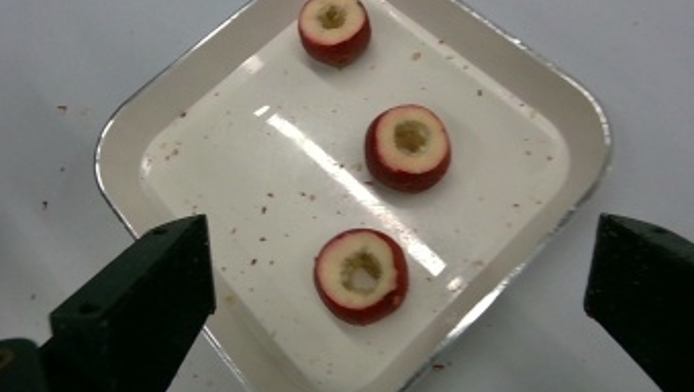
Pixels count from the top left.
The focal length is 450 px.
How far are point x=319, y=5 and the tray at x=580, y=123 from each other?
A) 2.3 centimetres
B) 11.0 centimetres
C) 5.0 centimetres
D) 24.0 centimetres
B) 11.0 centimetres
How far back from the lens is point x=337, y=25?
A) 4.0 centimetres
B) 17.8 centimetres
C) 6.5 centimetres
D) 10.8 centimetres
B) 17.8 centimetres
does point x=139, y=135 sit further than 8 centimetres away from the lens
A) Yes
B) No
A) Yes
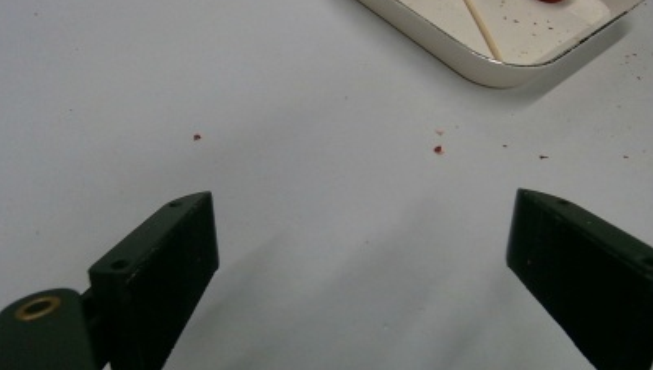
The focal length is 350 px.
How far are point x=173, y=214 and the tray at x=502, y=69 from each other?
A) 15.1 centimetres
B) 10.1 centimetres
A) 15.1 centimetres
How far back from the lens is the skewer at x=479, y=22?
A) 4.7 centimetres
B) 2.2 centimetres
C) 20.2 centimetres
D) 9.7 centimetres
C) 20.2 centimetres
does point x=306, y=131 sit further than 20 centimetres away from the lens
A) No
B) Yes
A) No
